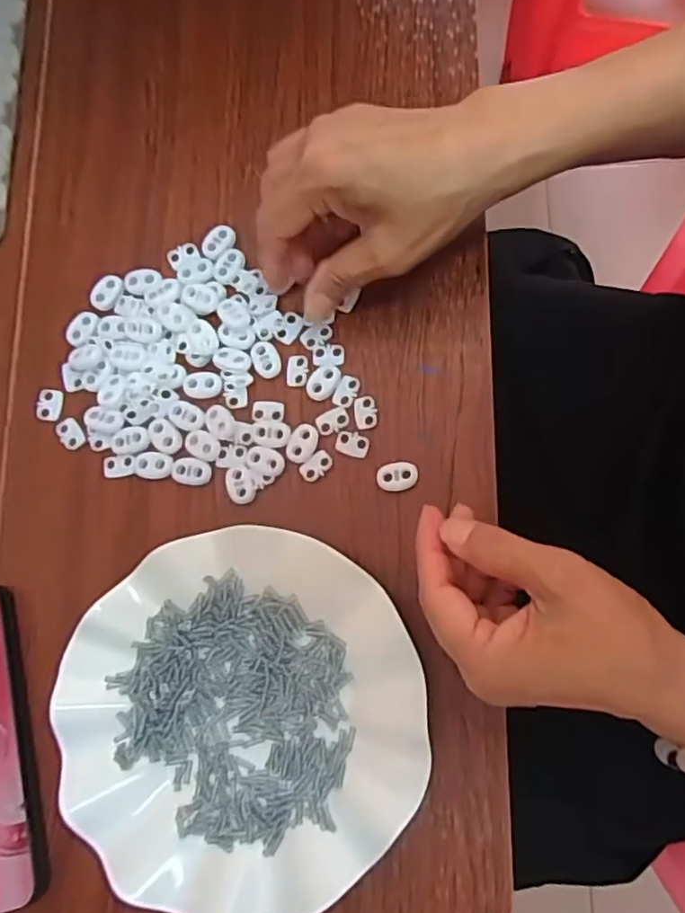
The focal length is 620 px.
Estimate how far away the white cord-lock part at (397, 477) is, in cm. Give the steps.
Opposite edges: (375, 477), (418, 477)
True span ≈ 2.4 cm
Span in pixels = 418 - 375 = 43 px
Distance from the camera = focal length · true span / span in pixels = 620 · 2.4 / 43 = 34.6 cm
